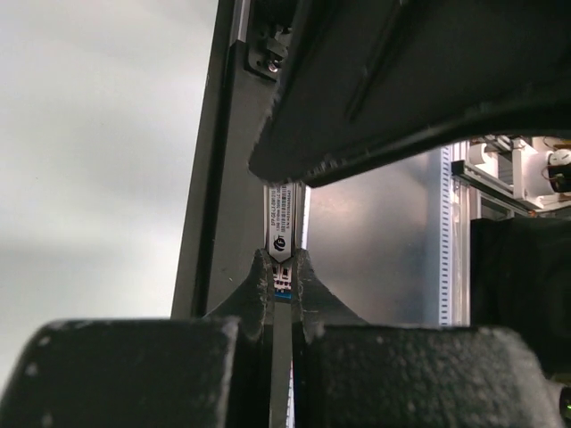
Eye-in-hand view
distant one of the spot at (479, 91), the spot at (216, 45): spot at (216, 45)
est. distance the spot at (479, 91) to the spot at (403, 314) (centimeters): 54.2
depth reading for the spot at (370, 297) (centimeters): 51.8
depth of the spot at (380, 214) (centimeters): 55.1
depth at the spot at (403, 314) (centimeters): 57.0
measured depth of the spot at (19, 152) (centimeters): 26.6
